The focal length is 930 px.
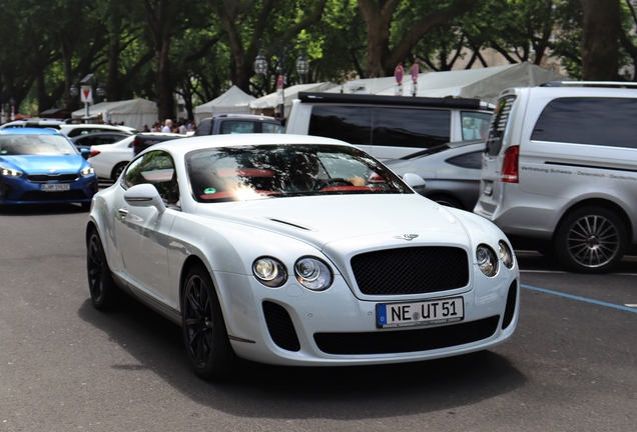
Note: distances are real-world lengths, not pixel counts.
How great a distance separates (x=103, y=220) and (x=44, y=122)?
23440 millimetres

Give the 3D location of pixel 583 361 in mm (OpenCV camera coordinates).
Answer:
(1581, 870, 5551)

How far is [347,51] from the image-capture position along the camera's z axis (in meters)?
50.3

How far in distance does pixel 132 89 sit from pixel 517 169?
218ft

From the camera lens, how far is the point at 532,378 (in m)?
5.13

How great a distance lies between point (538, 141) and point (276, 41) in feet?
105

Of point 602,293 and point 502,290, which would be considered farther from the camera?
point 602,293

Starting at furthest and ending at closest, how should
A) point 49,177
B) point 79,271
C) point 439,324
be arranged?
1. point 49,177
2. point 79,271
3. point 439,324

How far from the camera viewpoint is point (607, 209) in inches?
371

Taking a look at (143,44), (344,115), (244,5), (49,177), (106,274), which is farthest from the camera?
(143,44)

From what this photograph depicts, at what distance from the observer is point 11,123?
32.6 metres

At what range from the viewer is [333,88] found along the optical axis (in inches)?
1244

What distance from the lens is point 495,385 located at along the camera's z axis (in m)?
4.96

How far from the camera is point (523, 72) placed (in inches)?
909

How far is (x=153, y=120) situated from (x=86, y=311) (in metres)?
43.6

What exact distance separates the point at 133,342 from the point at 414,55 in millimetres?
40756

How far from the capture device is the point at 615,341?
6156 mm

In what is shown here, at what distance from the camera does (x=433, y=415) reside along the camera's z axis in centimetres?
443

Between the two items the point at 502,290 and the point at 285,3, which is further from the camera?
the point at 285,3

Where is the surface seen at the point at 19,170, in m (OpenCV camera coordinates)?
(-5.20, -0.79, 16.17)

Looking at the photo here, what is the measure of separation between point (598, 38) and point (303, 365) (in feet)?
45.3

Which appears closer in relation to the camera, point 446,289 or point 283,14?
point 446,289

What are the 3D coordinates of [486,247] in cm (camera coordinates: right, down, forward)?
(92, 17, 512)
